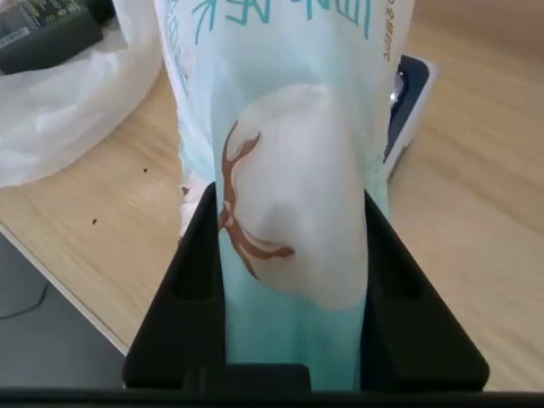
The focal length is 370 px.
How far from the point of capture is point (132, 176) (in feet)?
0.93

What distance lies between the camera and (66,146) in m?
0.28

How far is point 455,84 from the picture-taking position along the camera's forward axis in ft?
1.05

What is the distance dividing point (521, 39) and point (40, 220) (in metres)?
0.44

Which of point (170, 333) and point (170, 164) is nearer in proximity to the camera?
point (170, 333)

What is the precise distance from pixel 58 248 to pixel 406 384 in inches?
10.42

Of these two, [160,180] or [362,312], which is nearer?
[362,312]

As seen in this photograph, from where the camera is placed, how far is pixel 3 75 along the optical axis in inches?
13.56

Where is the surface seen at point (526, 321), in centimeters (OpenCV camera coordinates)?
(15.7, 7.3, 23.2)

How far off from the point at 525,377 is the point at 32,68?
0.46 meters

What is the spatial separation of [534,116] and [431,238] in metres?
0.15

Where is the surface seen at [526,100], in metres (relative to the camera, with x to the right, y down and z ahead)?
(0.211, -0.086, 0.310)

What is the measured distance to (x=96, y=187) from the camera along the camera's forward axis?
0.924ft

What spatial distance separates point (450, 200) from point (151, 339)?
9.95 inches

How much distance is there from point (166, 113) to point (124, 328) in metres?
0.18

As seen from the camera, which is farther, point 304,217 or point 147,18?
point 147,18

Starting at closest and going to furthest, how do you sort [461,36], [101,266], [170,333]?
[170,333] → [101,266] → [461,36]

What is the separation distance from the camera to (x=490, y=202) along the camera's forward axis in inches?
10.56

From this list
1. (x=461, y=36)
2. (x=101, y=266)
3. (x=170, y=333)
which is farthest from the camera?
(x=461, y=36)

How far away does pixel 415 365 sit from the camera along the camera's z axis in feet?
0.22

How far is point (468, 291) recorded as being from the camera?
24.0 cm

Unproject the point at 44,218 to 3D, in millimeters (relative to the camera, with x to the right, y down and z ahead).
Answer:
(-173, 11, 272)

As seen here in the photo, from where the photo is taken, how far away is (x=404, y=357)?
0.229ft
